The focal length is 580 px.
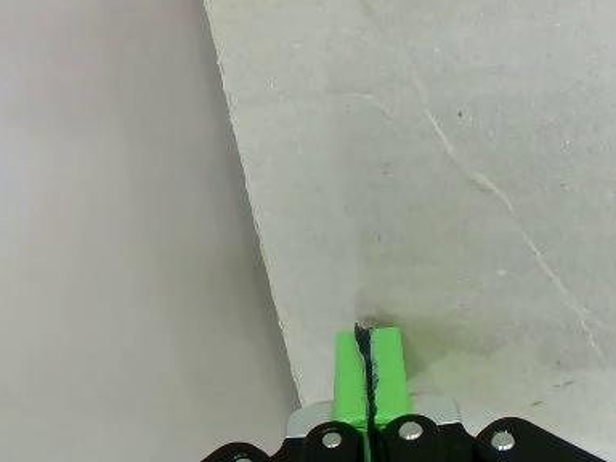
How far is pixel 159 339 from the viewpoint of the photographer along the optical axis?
0.23 metres

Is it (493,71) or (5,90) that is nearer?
(493,71)

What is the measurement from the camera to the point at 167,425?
0.822ft

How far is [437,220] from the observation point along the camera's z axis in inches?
5.55

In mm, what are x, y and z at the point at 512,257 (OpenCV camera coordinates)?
(51, 7, 139)

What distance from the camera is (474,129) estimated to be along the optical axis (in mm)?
130

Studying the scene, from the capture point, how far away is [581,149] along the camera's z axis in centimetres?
12.4

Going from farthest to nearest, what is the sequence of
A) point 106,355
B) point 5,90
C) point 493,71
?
point 106,355, point 5,90, point 493,71

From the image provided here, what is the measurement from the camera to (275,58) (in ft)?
0.45

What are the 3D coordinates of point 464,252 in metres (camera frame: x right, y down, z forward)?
(0.039, 0.006, 0.142)

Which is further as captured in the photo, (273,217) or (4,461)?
(4,461)

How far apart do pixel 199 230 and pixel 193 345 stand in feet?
0.17

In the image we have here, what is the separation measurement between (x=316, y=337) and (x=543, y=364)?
0.06 metres

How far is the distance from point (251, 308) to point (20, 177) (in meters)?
0.11

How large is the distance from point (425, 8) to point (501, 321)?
3.20 inches

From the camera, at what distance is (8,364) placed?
0.25 m

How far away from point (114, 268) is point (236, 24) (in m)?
0.13

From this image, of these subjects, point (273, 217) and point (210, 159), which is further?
point (210, 159)

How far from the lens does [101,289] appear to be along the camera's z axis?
229 millimetres

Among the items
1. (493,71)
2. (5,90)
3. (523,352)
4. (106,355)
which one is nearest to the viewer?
(493,71)

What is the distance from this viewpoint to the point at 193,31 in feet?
0.63

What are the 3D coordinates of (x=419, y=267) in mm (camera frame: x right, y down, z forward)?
(28, 9, 147)

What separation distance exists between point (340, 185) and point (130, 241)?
4.31 inches
